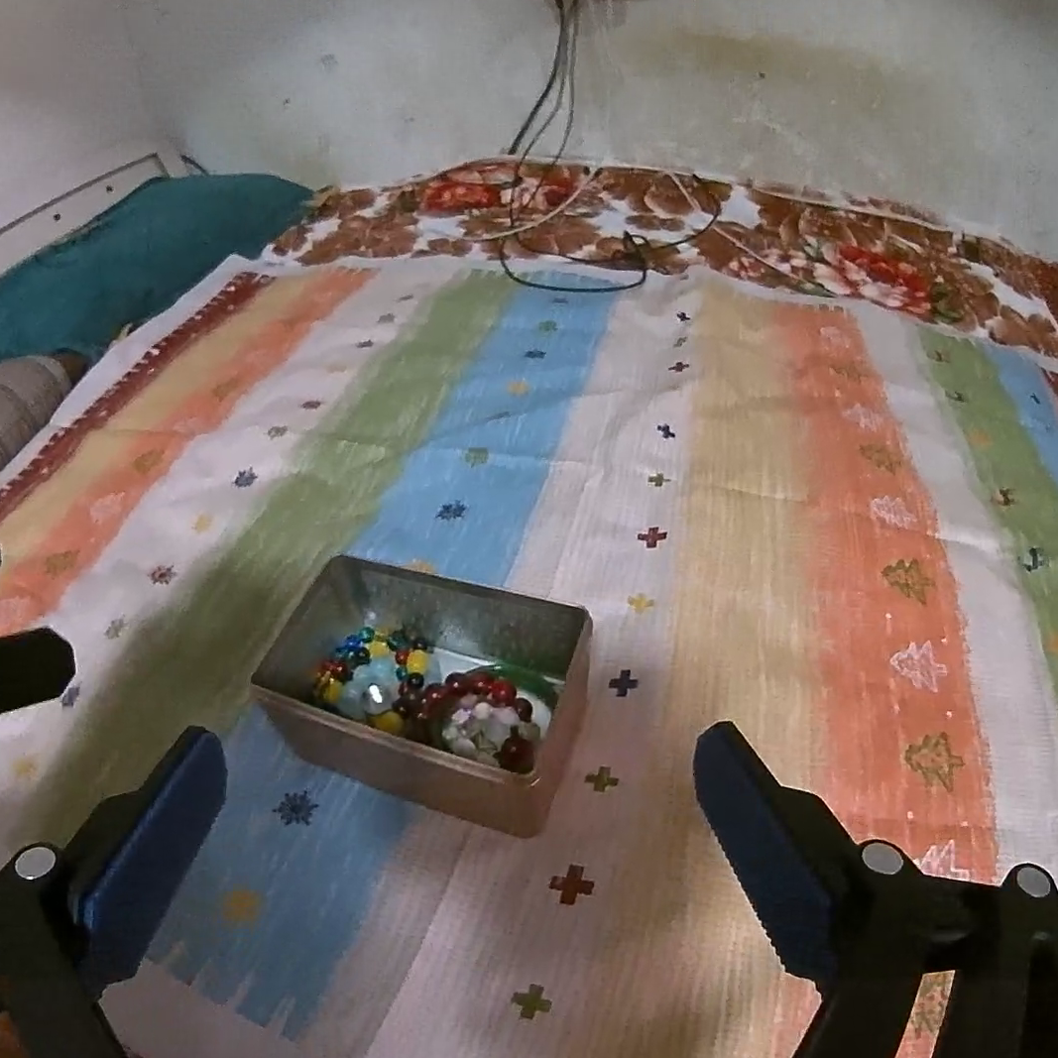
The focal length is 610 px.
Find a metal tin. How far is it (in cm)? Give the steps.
Position in the image: (545, 637)
Edge pixels: (385, 791), (457, 581)
Apparent span = sqrt((457 - 385)^2 + (791 - 581)^2) = 222 px
True span: about 11.0 cm
Distance = focal length * true span / apparent span = 610 * 11.0 / 222 = 30.2 cm
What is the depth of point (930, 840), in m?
0.226
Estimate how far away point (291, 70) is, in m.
0.856
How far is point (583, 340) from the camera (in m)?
0.584
